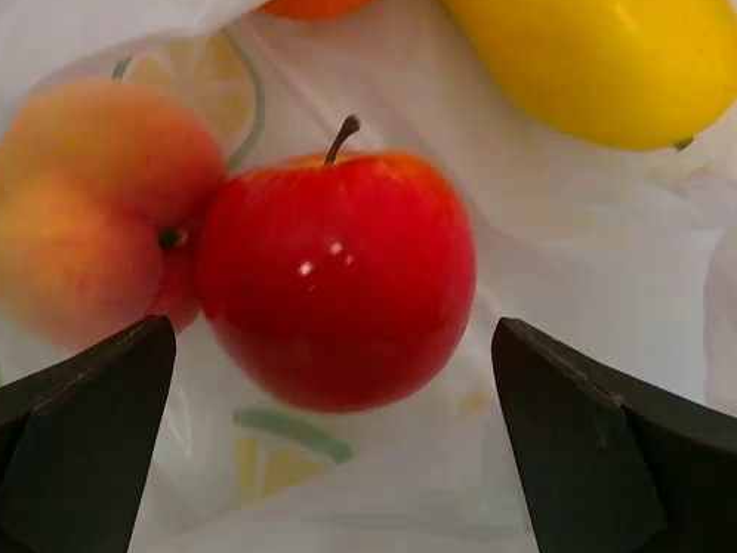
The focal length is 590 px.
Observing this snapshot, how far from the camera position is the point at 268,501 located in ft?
0.71

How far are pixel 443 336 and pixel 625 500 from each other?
7.5 cm

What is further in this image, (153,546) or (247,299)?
(153,546)

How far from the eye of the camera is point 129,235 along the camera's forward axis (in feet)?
0.50

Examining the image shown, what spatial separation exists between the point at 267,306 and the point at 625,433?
0.292 ft

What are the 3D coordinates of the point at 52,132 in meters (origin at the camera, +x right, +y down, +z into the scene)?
(-0.083, -0.038, 0.145)

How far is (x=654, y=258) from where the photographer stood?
220mm

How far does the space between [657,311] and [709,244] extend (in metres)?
0.03

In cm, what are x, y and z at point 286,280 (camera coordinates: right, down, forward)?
(-2.0, 0.1, 14.3)

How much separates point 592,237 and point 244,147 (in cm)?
13.1

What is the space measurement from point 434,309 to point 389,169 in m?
0.04

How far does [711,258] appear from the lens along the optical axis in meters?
0.22

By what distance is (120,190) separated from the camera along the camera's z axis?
15.1 centimetres

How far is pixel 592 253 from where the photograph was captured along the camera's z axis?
0.716ft

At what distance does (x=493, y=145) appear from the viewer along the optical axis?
0.691 ft

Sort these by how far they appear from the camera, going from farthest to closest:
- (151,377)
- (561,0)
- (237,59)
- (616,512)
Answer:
(237,59)
(561,0)
(151,377)
(616,512)

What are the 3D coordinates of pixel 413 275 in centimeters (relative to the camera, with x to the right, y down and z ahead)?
(1.1, 0.0, 14.5)

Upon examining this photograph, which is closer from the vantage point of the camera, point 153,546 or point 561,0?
point 561,0

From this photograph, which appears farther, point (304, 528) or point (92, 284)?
point (304, 528)

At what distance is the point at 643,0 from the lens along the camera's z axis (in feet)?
0.51

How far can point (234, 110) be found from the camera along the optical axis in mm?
206

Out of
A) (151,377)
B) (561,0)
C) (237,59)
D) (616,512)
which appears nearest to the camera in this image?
(616,512)

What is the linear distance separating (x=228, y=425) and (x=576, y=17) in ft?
0.57
